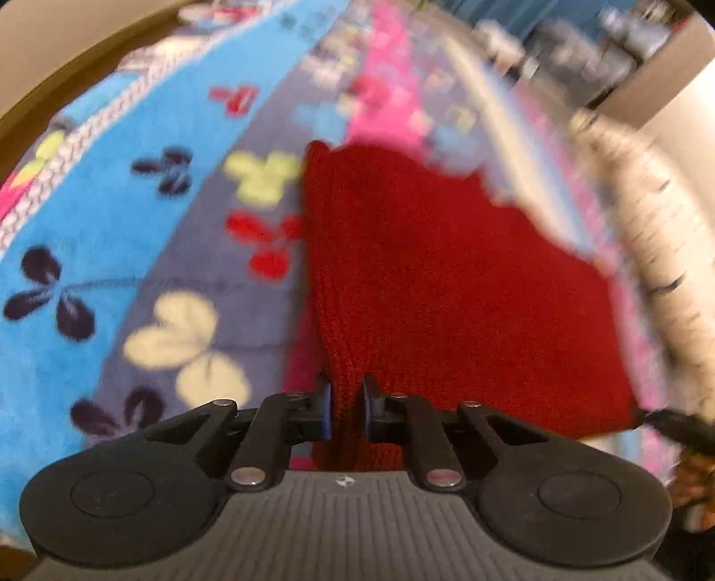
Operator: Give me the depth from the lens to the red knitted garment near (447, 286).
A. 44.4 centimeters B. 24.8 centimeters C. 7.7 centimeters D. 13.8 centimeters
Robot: B
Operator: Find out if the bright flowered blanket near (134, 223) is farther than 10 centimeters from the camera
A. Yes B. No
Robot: A
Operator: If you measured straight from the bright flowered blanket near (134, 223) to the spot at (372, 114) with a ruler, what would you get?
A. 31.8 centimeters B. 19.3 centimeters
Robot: A
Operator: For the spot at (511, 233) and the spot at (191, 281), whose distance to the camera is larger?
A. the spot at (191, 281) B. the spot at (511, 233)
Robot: B
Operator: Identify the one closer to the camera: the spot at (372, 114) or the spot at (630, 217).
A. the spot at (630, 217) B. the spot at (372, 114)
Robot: B
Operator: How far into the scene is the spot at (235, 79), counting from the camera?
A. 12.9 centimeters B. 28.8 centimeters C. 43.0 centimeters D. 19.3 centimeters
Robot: B
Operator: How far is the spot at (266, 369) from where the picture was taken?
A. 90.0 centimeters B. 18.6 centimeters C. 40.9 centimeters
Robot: B
